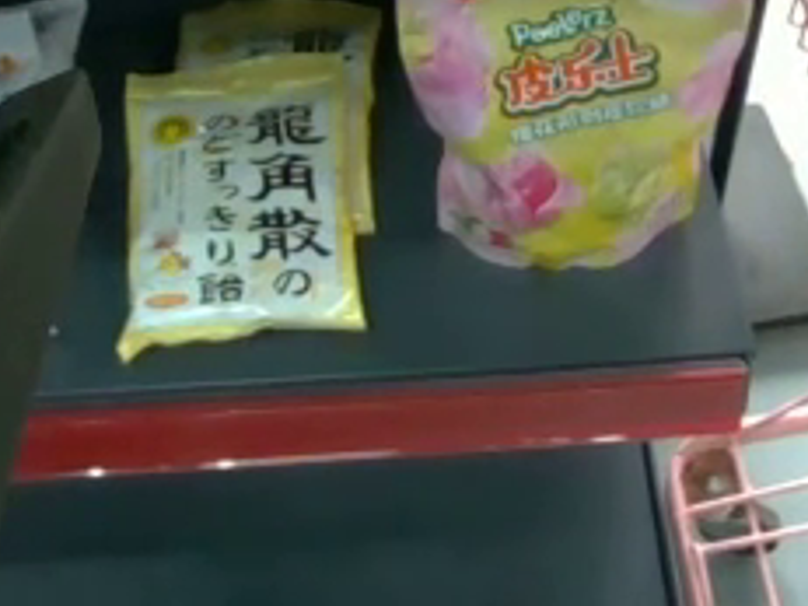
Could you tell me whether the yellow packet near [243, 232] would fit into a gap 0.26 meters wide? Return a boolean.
true
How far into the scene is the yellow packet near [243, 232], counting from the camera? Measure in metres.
roughly 0.632 meters
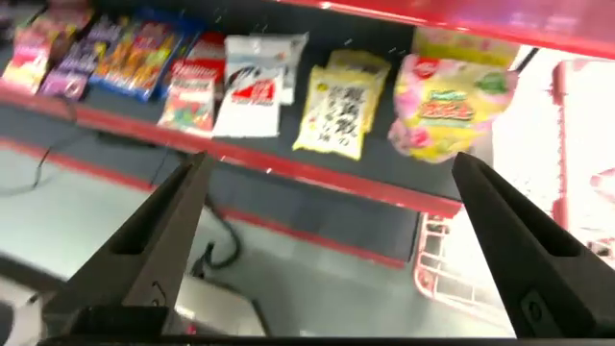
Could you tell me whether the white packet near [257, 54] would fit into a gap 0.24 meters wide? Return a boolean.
true
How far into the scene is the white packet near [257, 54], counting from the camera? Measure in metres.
roughly 0.656 meters
